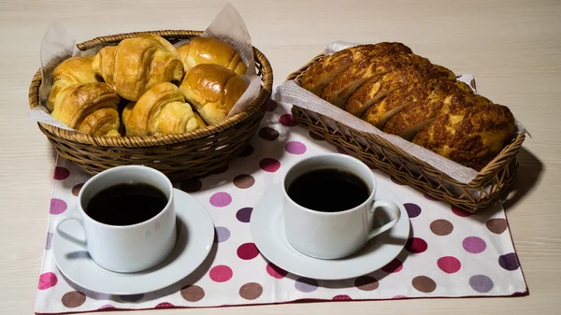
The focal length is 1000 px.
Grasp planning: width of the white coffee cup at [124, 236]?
approximately 0.099 m
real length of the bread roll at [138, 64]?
approximately 0.094 m
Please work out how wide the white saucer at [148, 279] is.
approximately 0.146 m
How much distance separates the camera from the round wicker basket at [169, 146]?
approximately 1.017 m
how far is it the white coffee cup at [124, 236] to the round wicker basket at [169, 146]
approximately 0.139 m
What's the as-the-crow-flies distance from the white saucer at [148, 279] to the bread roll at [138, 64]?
approximately 0.252 m
